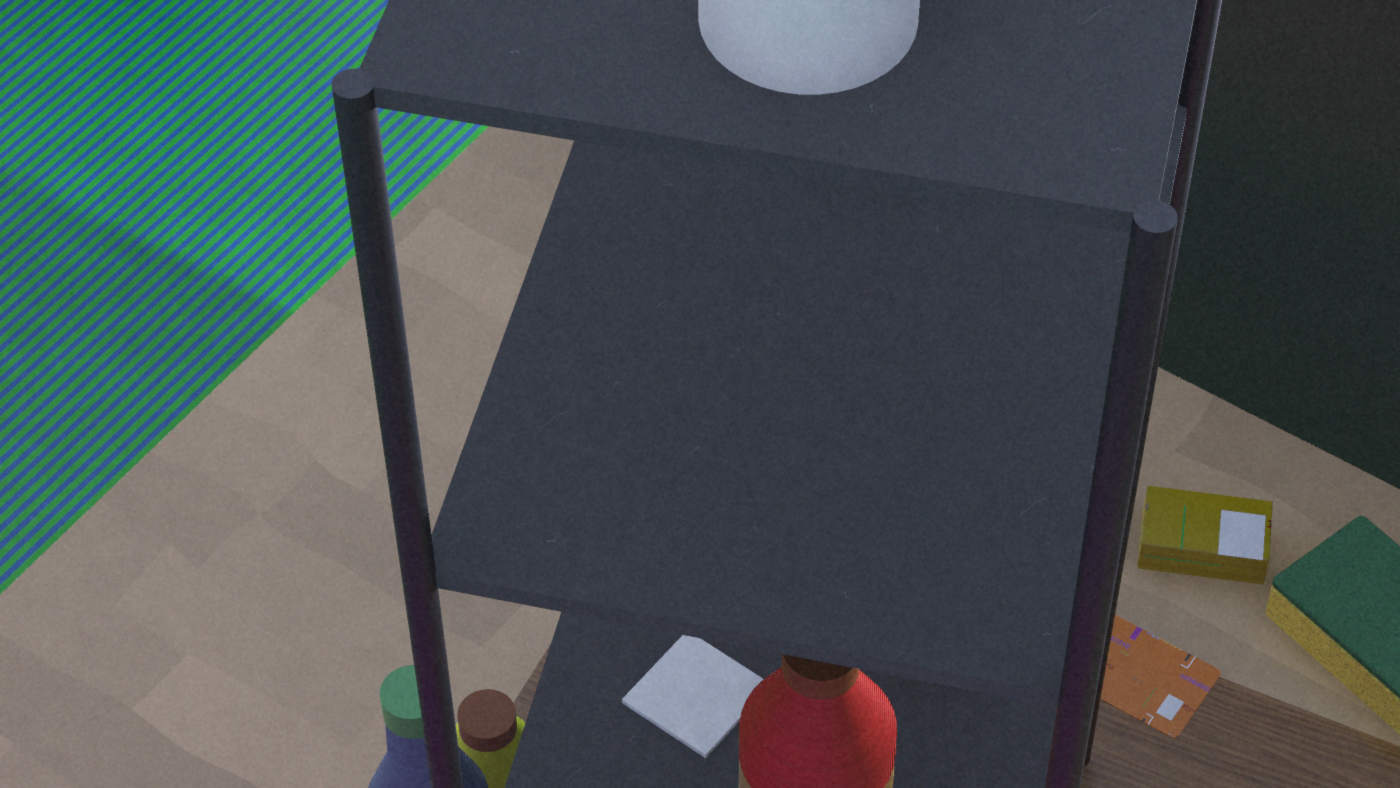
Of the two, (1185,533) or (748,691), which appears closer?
(748,691)

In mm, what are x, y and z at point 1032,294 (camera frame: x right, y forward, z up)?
(130, 1185, 39)

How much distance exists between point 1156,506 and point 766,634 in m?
0.684

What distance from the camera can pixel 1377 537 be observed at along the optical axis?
66.84 inches

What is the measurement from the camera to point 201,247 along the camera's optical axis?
109.38 inches

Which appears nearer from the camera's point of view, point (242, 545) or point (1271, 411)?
point (242, 545)

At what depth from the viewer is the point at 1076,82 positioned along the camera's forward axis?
2.975 ft

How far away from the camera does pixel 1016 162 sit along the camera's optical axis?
0.886m

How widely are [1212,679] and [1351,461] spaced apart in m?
0.366

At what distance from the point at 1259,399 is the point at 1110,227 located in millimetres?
1158

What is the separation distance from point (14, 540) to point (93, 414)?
5.75 inches

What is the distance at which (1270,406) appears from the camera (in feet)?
6.583

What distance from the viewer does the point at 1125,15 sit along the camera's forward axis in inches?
36.42

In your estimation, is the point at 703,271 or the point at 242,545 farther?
the point at 242,545

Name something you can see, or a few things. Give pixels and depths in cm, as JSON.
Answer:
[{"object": "card", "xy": [1154, 679], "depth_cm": 167.8}]

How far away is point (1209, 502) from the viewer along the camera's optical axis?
1726 mm

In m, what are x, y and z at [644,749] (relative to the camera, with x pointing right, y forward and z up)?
(-0.025, 1.348, -0.159)

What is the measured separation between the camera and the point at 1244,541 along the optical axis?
170.9 centimetres
